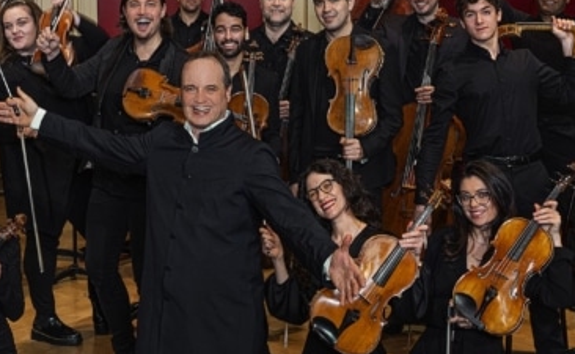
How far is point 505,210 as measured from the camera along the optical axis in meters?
4.61

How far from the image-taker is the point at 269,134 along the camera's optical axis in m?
5.75

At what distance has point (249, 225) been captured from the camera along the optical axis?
4.38 m

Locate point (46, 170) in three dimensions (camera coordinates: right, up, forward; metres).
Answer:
(-0.90, 0.02, 5.90)

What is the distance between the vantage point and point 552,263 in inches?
182

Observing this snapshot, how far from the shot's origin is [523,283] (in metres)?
4.48

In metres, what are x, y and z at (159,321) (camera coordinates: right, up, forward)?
(-0.35, -0.40, 4.38)

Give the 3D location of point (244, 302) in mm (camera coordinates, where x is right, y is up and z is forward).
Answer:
(-119, -346, 4371)

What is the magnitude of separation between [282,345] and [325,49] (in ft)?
4.30

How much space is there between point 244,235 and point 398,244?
1.42 feet

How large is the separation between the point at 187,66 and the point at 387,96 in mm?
1468

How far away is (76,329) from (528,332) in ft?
6.02

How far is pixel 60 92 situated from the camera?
567 cm

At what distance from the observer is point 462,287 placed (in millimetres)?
4412

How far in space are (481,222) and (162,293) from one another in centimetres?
93

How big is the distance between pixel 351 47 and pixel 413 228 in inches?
54.3

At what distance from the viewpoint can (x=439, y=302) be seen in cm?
452

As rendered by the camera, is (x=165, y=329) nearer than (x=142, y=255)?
Yes

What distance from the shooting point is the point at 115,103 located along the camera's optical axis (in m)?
5.61

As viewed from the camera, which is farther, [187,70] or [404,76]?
[404,76]

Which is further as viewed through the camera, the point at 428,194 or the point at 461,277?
the point at 428,194
